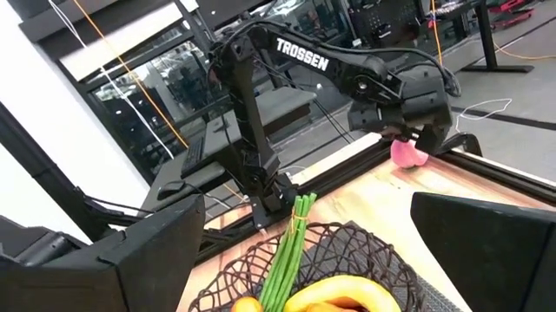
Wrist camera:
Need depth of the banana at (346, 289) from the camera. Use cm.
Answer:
35.1
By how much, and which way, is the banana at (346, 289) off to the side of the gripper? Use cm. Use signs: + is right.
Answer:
6.8
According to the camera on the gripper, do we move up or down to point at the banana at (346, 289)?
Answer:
down
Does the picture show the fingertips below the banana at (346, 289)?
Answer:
no
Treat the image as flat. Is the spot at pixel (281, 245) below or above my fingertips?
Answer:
below
